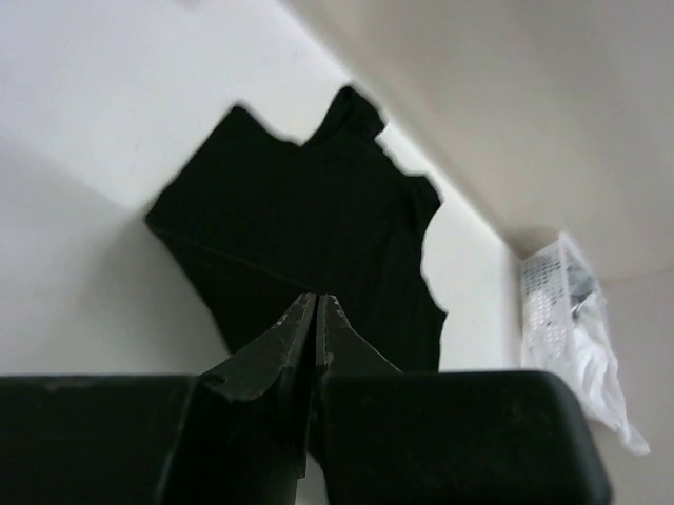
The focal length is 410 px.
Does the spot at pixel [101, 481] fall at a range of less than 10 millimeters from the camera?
No
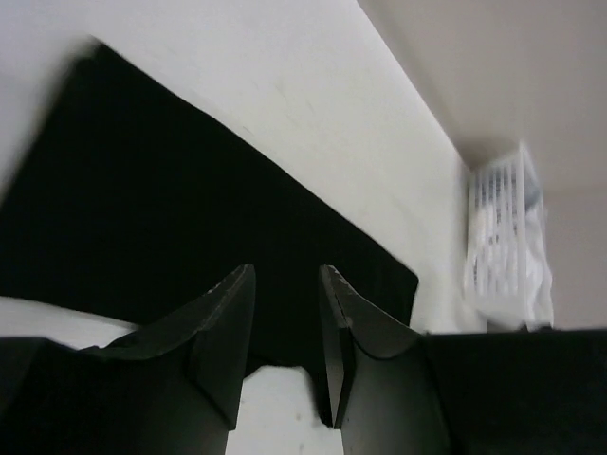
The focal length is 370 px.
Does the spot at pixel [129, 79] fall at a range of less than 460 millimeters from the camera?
Yes
